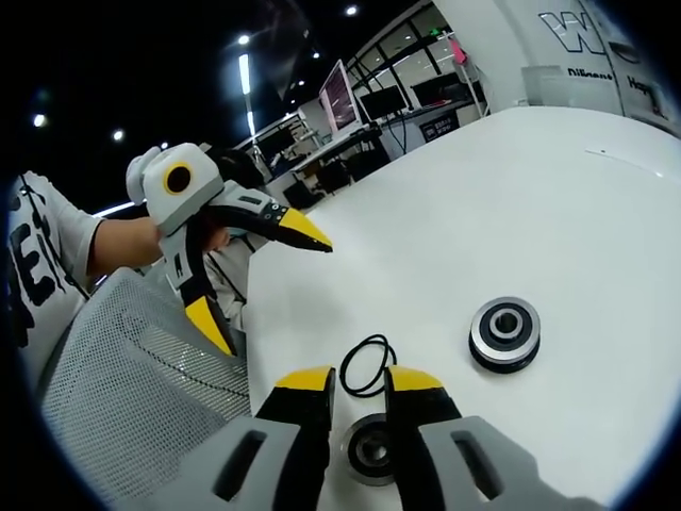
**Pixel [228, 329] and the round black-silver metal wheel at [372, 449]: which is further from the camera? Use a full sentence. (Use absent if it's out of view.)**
Comparing the round black-silver metal wheel at [372, 449] and pixel [228, 329], the more distant object is pixel [228, 329].

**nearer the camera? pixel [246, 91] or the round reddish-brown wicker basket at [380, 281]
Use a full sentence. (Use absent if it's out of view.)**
absent

